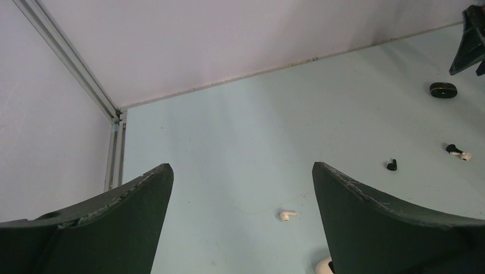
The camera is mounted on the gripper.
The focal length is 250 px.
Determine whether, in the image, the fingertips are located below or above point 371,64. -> below
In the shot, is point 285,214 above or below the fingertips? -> below
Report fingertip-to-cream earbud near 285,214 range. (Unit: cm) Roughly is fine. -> about 34 centimeters
